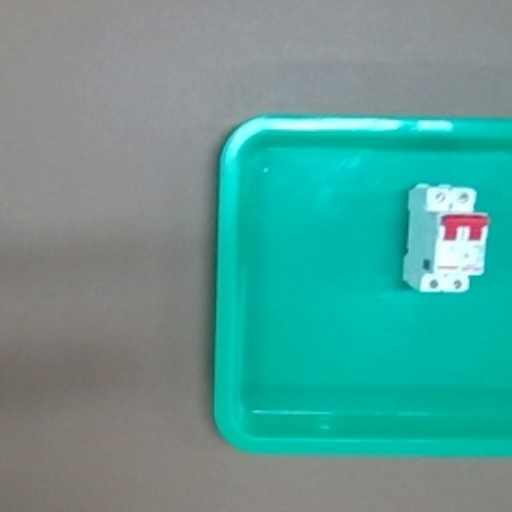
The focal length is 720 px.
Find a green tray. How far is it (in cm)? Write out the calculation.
Location: (341, 359)
Edges: (434, 454), (441, 119)
Apparent size = √((441 − 434)² + (454 − 119)²) = 335 px
Physical size ≈ 26.1 cm
Depth = focal length × physical size ÷ apparent size = 720 × 26.1 ÷ 335 = 56.1 cm
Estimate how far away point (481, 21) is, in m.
0.540
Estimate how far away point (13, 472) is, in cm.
60.1
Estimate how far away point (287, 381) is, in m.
0.587
